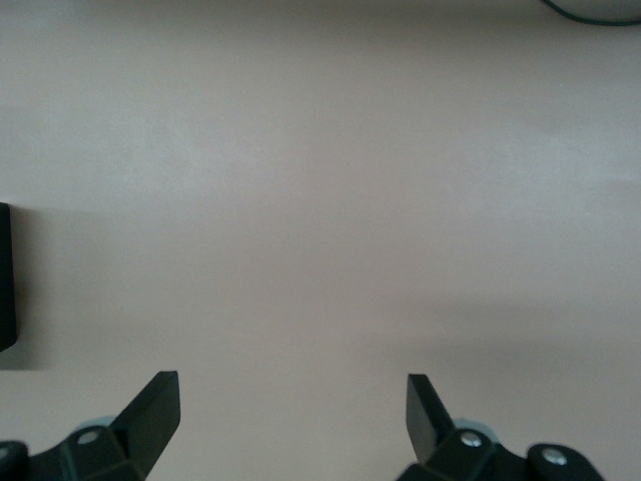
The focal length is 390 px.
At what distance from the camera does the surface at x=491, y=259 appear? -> 58.7 cm
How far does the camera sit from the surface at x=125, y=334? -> 60.3 cm
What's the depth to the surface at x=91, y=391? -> 61.1 cm
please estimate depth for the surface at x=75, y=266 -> 59.6 cm
